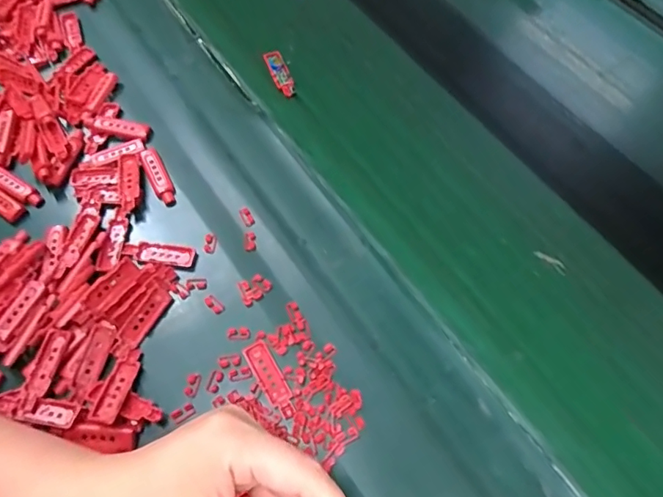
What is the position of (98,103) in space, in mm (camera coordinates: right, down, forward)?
(-205, -128, 450)

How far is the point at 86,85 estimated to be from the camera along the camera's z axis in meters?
0.459

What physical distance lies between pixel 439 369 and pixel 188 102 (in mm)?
312

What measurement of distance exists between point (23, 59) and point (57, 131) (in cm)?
9.8

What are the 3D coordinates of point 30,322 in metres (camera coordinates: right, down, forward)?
(-0.211, 0.052, 0.357)

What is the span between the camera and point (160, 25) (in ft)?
1.710

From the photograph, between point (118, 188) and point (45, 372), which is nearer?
point (45, 372)

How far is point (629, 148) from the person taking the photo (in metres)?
0.818

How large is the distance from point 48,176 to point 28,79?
4.67 inches

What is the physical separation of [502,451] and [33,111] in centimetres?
45.5

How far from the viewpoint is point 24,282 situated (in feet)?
1.213

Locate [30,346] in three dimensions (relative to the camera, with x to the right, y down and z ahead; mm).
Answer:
(-206, 67, 349)

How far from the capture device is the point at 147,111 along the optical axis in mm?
455

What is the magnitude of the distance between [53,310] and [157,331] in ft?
0.233

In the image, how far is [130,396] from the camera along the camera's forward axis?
33.4 cm

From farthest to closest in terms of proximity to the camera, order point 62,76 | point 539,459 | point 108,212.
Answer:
point 62,76
point 108,212
point 539,459

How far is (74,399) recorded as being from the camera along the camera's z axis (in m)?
0.334

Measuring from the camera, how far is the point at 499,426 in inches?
13.06

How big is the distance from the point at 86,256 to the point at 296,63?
0.263 meters

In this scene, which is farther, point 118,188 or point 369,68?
point 369,68

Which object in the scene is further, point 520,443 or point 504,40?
point 504,40

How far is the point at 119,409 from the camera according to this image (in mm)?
328

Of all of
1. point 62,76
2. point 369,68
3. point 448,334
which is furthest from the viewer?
point 369,68
